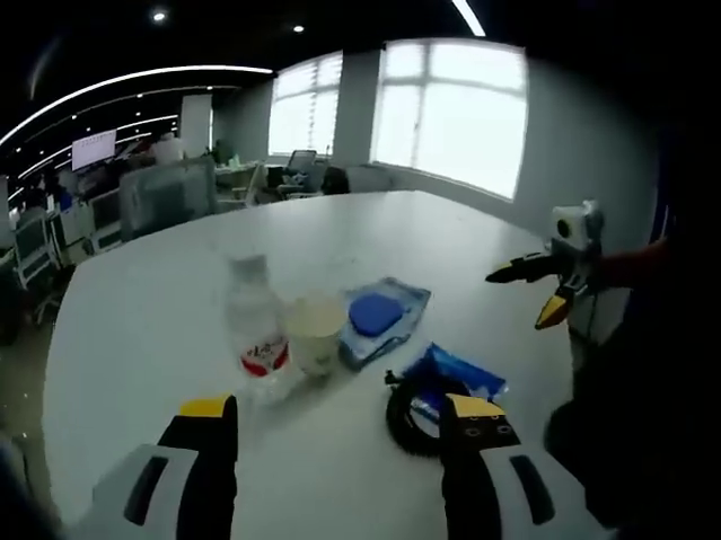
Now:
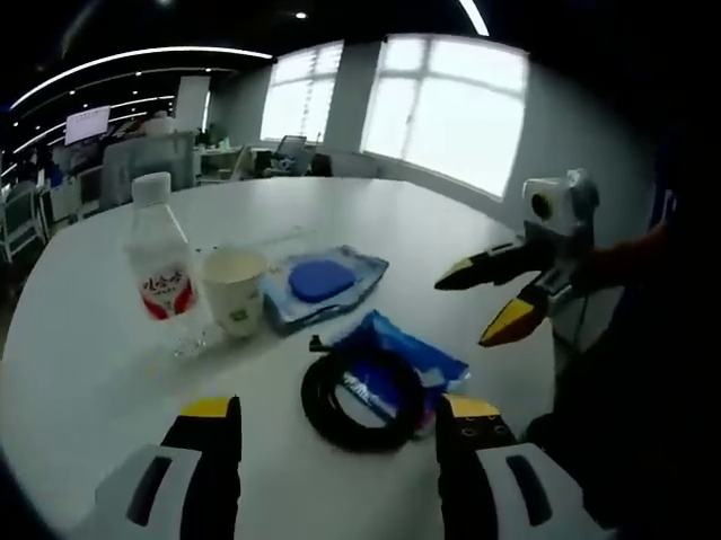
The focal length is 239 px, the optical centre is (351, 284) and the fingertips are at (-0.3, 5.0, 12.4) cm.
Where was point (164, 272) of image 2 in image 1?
[269, 339]
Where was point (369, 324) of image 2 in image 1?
[430, 356]
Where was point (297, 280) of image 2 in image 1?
[356, 316]
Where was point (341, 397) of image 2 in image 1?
[414, 419]
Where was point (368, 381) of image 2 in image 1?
[431, 402]
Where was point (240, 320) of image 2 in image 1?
[323, 363]
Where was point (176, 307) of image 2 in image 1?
[275, 364]
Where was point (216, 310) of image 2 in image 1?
[298, 356]
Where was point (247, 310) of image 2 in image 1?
[330, 355]
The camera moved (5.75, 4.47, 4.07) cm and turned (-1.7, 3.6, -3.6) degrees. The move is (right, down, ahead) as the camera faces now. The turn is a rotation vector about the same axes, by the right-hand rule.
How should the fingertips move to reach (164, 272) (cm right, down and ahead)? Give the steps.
In image 1: (269, 339)
Lens distortion: too large to triangulate
Depth by eye ≈ 14.3 cm
Right of the camera ≈ -14.5 cm
Down from the camera ≈ -0.9 cm
From the fingertips = (right, down, depth) − fingertips = (-14.5, -0.9, 14.3) − (-0.3, 5.0, 12.4) = (-14.2, -5.9, 1.9) cm
If I closed now, would that point be between the fingertips? no
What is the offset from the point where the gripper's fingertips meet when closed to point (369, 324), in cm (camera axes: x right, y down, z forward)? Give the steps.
In image 1: (430, 356)
Lens distortion: too large to triangulate
Depth by eye ≈ 24.0 cm
Right of the camera = (x − centre x) × depth / focal length = (369 − 351) × 24.0 / 239 = 1.8 cm
Down from the camera = (y − centre y) × depth / focal length = (324 − 284) × 24.0 / 239 = 4.0 cm
From the fingertips = (right, down, depth) − fingertips = (1.8, 4.0, 24.0) − (-0.3, 5.0, 12.4) = (2.1, -1.0, 11.6) cm
If I closed now, would that point be between the fingertips? no
